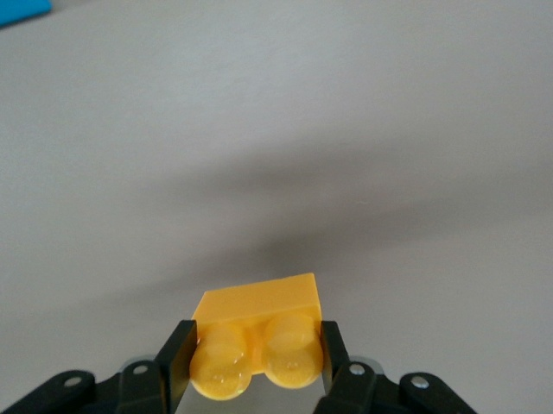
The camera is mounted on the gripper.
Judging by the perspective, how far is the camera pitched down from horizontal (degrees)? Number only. 75
